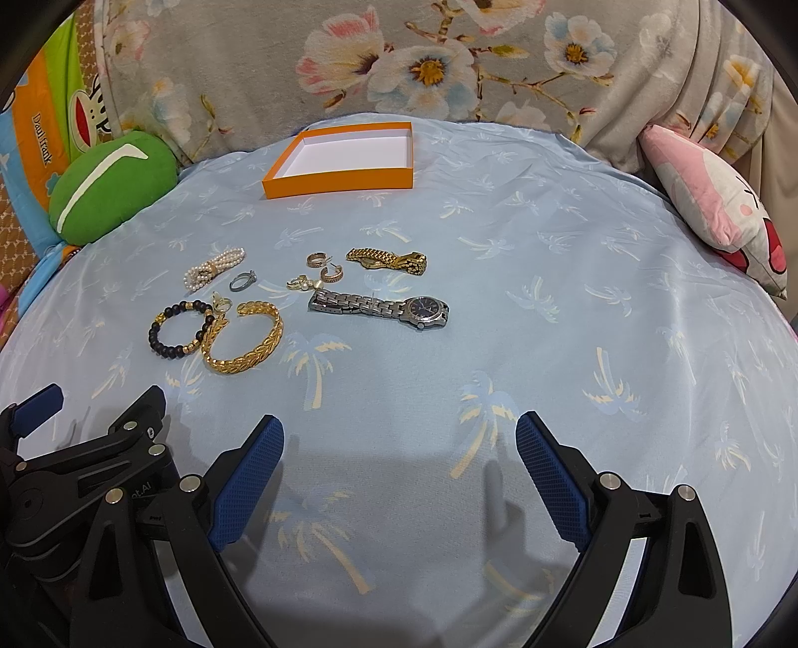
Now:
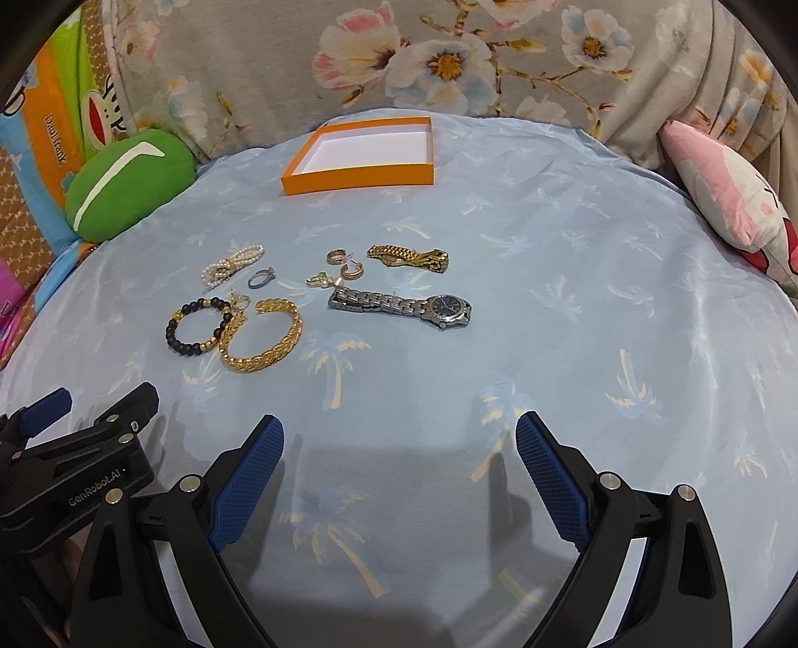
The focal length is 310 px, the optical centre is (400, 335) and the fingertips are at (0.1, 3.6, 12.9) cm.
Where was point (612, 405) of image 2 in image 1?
[589, 401]
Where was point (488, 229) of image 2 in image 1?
[466, 232]
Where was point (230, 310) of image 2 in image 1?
[212, 312]
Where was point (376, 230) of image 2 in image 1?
[355, 234]
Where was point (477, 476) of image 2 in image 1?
[456, 473]
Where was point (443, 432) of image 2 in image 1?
[425, 431]
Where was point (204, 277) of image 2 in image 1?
[186, 280]
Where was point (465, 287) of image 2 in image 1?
[443, 289]
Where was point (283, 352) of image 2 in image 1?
[264, 354]
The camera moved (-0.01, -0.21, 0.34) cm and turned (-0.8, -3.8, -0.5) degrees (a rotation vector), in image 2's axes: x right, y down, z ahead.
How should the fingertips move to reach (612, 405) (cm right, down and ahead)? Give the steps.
In image 1: (589, 401)
Lens distortion: too large to triangulate
Estimated depth ≈ 13.8 cm
Right of the camera ≈ 11.6 cm
Down from the camera ≈ 3.8 cm
Offset = (right, down, depth) − fingertips = (11.6, 3.8, 13.8) − (0.1, 3.6, 12.9) = (11.5, 0.2, 0.9) cm
Between the fingers? no
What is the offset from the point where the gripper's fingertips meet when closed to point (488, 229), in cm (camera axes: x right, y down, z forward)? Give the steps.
In image 1: (466, 232)
Lens distortion: small
Corrected for the turn = (466, 232) rotated by (0.8, 3.8, 0.5) degrees = (489, 226)
Parallax in y = 226 − 229 = -3 px, too small to triangulate
Estimated depth ≈ 26.9 cm
Right of the camera ≈ 8.1 cm
Down from the camera ≈ -10.0 cm
Offset = (right, down, depth) − fingertips = (8.1, -10.0, 26.9) − (0.1, 3.6, 12.9) = (8.0, -13.6, 14.0) cm
Between the fingers? no
